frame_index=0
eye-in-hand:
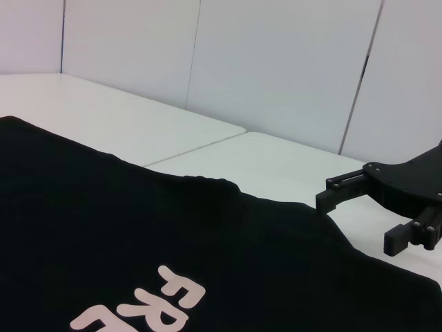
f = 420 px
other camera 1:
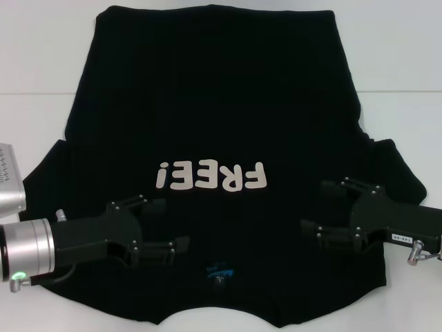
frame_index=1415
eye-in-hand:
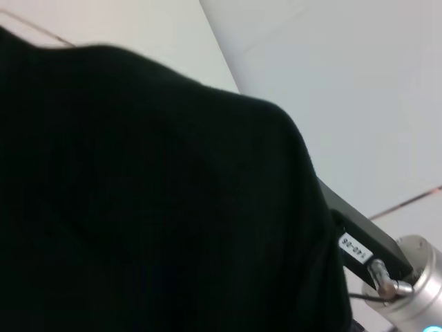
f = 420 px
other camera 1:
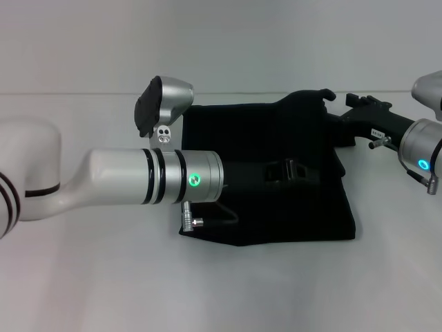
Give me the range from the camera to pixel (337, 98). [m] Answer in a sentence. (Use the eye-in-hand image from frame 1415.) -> The distance from the camera to pixel (337, 98) is 0.700 metres.
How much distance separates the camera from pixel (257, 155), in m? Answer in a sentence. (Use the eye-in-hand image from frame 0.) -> Seen from the camera, pixel (257, 155) lies at a depth of 0.749 metres.
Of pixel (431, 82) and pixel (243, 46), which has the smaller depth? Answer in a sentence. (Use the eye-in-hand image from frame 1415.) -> Checking pixel (431, 82) against pixel (243, 46), the one with less depth is pixel (431, 82).
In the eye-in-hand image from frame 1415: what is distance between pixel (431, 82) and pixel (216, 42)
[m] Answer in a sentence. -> As the crow flies, pixel (431, 82) to pixel (216, 42) is 0.368 metres.
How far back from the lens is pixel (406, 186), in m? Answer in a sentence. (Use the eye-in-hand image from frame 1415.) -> The picture puts pixel (406, 186) at a depth of 0.649 metres.
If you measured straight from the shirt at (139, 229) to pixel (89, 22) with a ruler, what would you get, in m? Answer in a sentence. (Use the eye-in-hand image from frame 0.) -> The shirt at (139, 229) and pixel (89, 22) are 0.782 metres apart.
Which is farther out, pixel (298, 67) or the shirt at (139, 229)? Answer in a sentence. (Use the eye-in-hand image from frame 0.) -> Comparing pixel (298, 67) with the shirt at (139, 229), the object at greater depth is pixel (298, 67).
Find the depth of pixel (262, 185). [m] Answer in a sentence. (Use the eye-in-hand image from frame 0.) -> The distance between the lens and pixel (262, 185) is 0.618 metres.
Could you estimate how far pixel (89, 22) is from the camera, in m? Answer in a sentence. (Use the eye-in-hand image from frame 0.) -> The distance between the lens and pixel (89, 22) is 1.041 metres.
